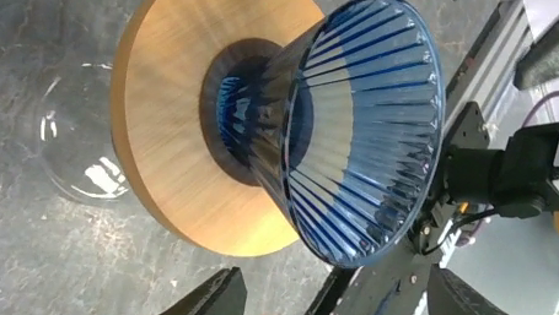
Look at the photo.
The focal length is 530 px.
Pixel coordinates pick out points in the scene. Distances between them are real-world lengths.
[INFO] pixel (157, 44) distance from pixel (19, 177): 15 cm.
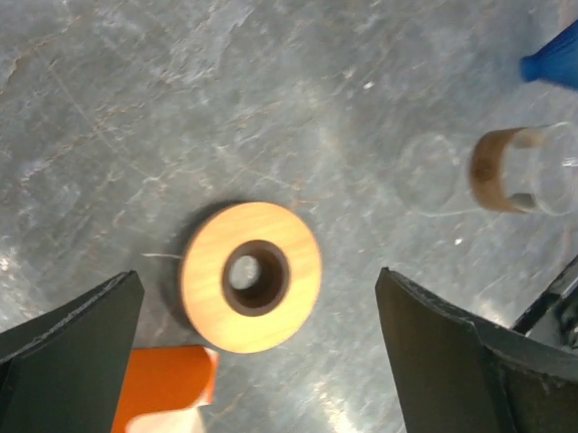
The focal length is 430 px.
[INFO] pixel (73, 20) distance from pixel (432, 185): 36 cm.
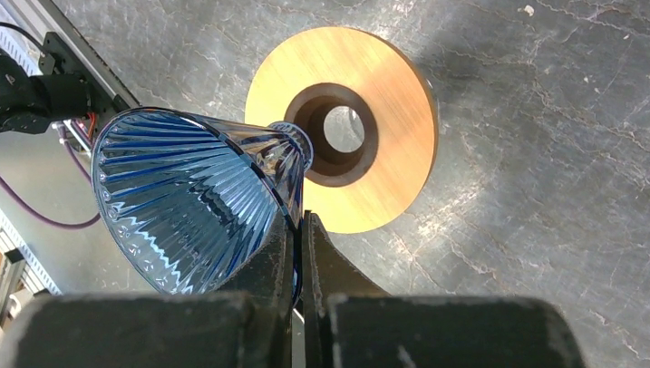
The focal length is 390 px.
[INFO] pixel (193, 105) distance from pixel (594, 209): 41 cm.
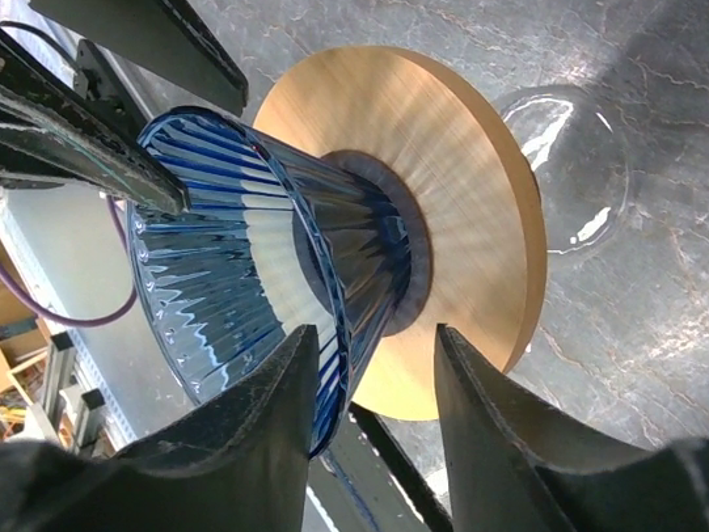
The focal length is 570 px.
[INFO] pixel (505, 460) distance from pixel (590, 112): 23 cm.
